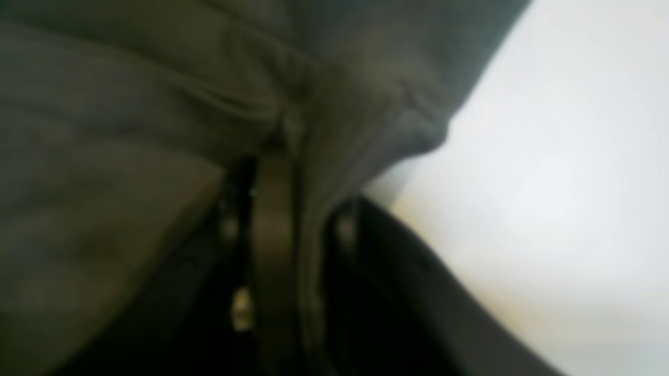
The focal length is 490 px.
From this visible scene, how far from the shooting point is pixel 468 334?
6.6cm

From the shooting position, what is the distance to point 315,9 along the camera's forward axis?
0.359 feet

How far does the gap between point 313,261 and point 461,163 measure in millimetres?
50

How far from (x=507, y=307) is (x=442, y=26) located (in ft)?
0.24

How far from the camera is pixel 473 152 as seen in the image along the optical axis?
12.6 cm

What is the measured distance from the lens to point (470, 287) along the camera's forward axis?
133mm

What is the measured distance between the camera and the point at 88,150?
0.12 meters

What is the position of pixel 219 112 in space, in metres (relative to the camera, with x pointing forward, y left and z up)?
(0.113, 0.027, 0.017)

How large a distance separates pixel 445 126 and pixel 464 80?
0.01m

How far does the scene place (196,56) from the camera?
4.41 inches

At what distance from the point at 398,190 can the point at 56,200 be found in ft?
0.28

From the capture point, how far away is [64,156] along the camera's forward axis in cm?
11.5

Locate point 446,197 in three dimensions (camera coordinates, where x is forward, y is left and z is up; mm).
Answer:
(129, -28, -3)

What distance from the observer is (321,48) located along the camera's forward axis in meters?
0.11

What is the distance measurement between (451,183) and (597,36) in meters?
0.05

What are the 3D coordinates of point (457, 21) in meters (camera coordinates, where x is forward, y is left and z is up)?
(0.113, -0.026, 0.036)

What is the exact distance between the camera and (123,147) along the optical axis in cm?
11.6
